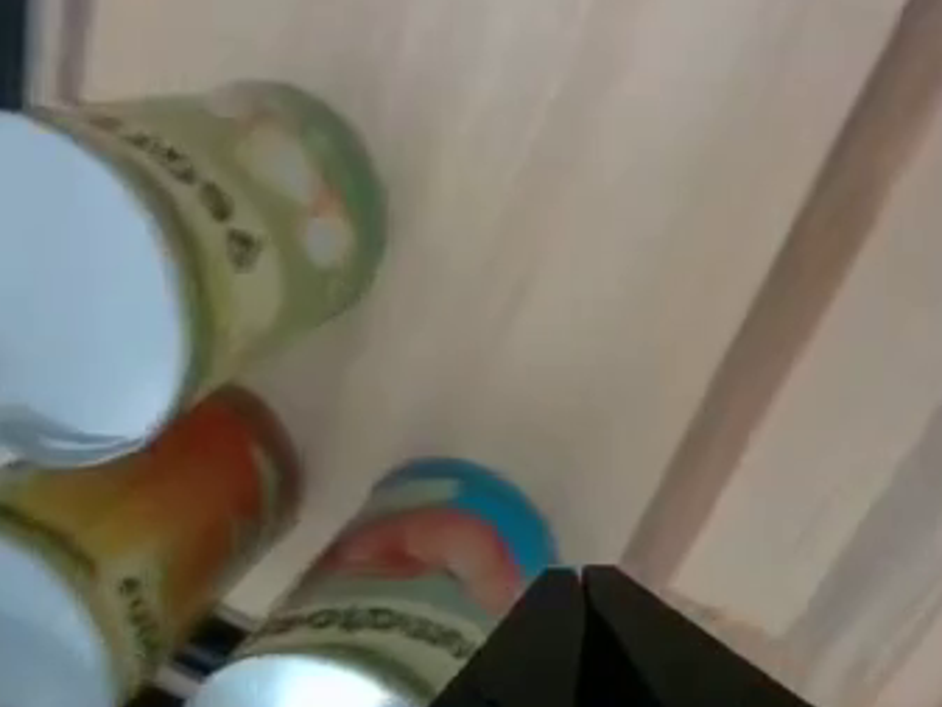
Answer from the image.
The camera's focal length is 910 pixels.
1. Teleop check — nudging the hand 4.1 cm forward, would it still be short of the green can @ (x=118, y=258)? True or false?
true
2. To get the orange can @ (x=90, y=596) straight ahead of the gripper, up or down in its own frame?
down
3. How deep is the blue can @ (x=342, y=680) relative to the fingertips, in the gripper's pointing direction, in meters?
~0.065 m
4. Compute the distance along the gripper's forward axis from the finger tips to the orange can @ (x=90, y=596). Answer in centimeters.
~8.0 cm
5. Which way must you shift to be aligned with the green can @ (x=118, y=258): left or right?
left
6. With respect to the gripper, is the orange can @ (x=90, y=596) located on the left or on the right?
left
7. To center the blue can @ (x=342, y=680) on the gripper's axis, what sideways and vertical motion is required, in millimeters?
left: 41 mm, then down: 54 mm
